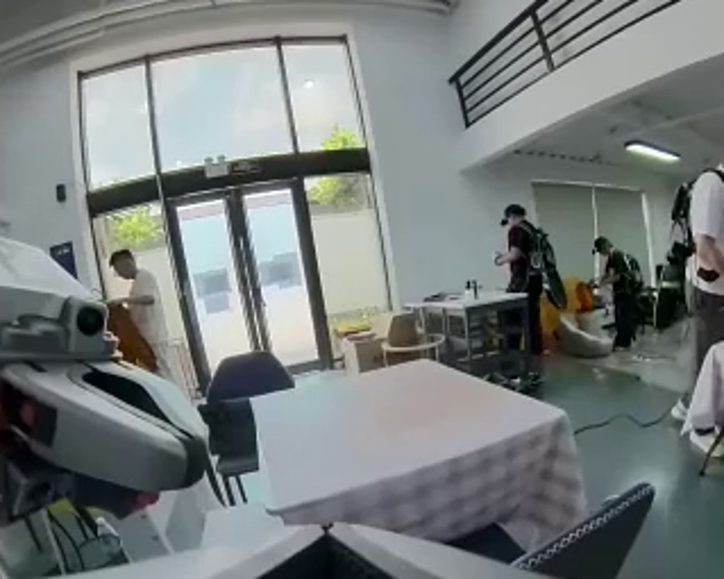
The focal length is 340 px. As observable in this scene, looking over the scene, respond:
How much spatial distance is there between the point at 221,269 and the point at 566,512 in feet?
13.94

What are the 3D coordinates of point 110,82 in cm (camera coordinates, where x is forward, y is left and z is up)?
(365.7, 317.6, 288.7)

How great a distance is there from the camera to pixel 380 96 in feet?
14.77

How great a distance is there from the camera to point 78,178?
3399 millimetres

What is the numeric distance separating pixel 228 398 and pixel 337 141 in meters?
3.99

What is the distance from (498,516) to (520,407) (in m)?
0.27

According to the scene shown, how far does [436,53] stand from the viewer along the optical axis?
4713 millimetres

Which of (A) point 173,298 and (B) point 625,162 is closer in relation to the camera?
(A) point 173,298

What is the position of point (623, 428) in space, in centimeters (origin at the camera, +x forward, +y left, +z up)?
(184.0, -174.1, -82.1)

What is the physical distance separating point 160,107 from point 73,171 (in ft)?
4.38

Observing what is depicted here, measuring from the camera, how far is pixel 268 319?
431.2 centimetres

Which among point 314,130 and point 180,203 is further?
point 314,130

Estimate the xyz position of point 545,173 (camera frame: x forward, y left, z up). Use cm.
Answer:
(512.7, -286.2, 189.0)

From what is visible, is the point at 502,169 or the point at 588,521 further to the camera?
the point at 502,169

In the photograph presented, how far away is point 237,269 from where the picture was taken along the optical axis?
420.3 centimetres

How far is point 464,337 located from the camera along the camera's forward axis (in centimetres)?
317.9

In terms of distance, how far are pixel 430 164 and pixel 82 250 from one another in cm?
448.3

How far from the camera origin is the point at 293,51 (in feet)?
14.48

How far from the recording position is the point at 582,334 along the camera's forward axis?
4.11m

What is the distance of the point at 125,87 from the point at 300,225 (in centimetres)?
300.5

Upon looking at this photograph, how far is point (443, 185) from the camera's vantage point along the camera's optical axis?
15.381 feet

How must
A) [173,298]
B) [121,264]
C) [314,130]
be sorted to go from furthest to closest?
[314,130] → [173,298] → [121,264]

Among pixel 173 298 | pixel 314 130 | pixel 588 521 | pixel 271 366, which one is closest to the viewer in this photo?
pixel 588 521
